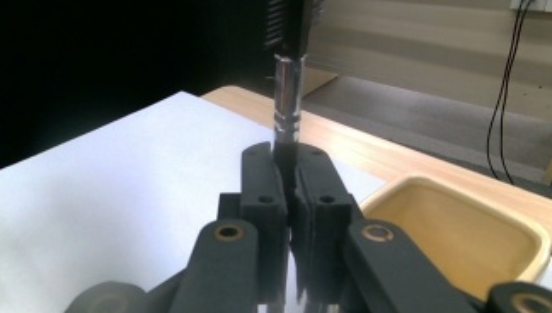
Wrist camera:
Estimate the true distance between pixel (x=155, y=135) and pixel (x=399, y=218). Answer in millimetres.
Roughly 370 millimetres.

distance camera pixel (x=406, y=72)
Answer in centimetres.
About 149.6 centimetres from the camera.

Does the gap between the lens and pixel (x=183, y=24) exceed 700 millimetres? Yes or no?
yes

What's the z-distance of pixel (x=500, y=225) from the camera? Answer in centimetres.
Pixel (x=500, y=225) sits about 20.6 centimetres away.

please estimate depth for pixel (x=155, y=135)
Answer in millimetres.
508 millimetres from the camera.

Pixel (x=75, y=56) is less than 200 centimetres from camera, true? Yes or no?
yes

